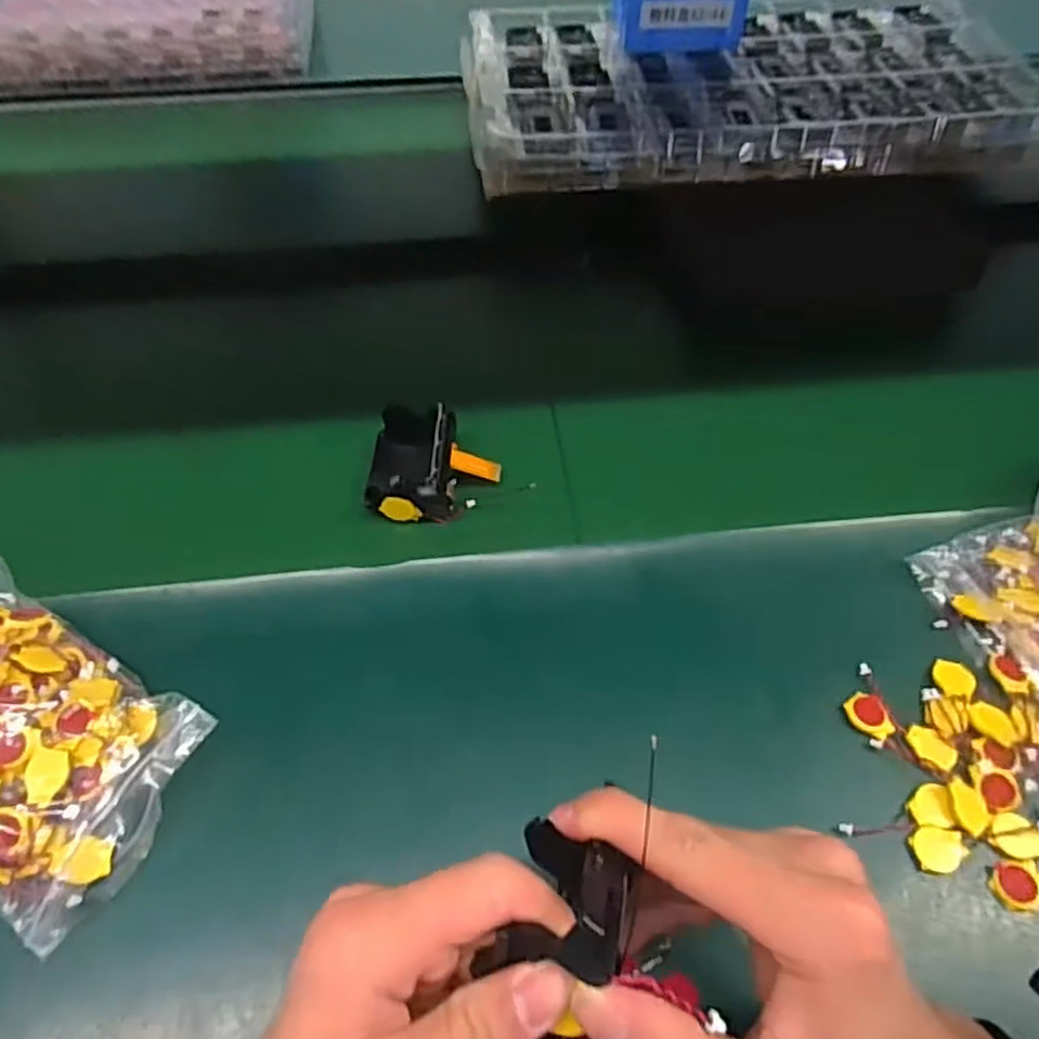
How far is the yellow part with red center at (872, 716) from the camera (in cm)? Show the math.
Endpoints: (855, 692), (884, 742)
Actual span ~ 2.9 cm
Apparent span = sqrt((884 - 855)**2 + (742 - 692)**2) = 58 px
Focal length ~ 720 px
Depth = focal length * actual span / apparent span = 720 * 2.9 / 58 = 36.0 cm
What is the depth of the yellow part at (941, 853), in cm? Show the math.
Endpoints: (909, 850), (969, 850)
Actual span ~ 2.8 cm
Apparent span = 969 - 909 = 60 px
Depth = focal length * actual span / apparent span = 720 * 2.8 / 60 = 33.6 cm
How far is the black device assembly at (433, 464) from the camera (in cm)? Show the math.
Endpoints: (368, 472), (502, 472)
Actual span ~ 8.3 cm
Apparent span = 502 - 368 = 134 px
Depth = focal length * actual span / apparent span = 720 * 8.3 / 134 = 44.6 cm
